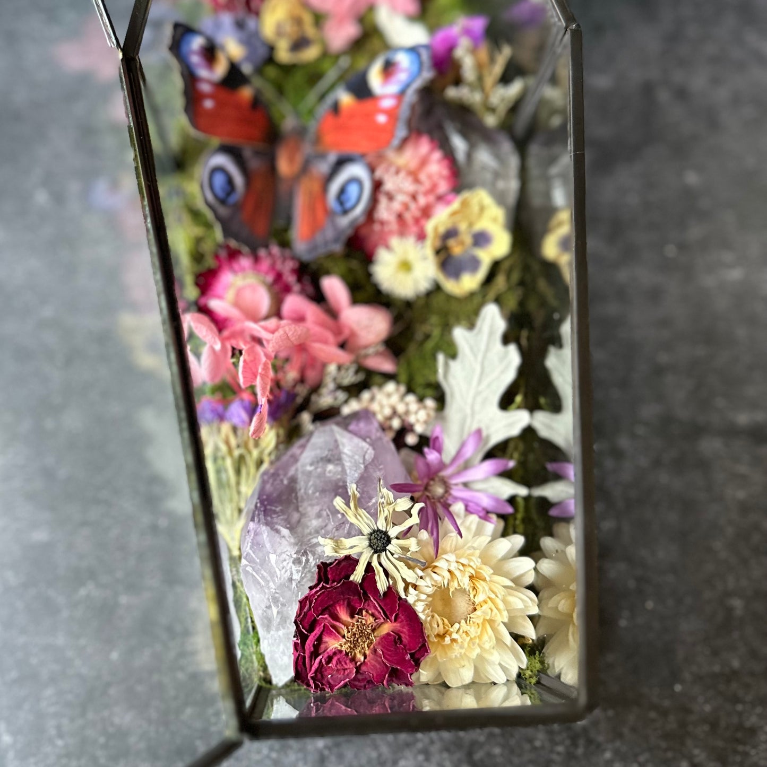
Tell me the distance between the camera and the pink flower cluster at 283,339.
(a) 0.26 meters
(b) 0.50 meters
(c) 0.07 meters
(d) 0.13 meters
(a) 0.26 meters
Tell me the distance between the camera and the purple crystal at 306,519.
(a) 0.47 meters
(b) 0.25 meters
(b) 0.25 meters
Tell me the distance between the camera and the point at 556,212.
(a) 0.20 meters
(b) 0.31 meters
(b) 0.31 meters
Tell me the distance between the camera and the point at 300,260.
(a) 0.31 meters
(b) 1.40 meters
(c) 2.99 meters
(d) 0.65 meters
(a) 0.31 meters
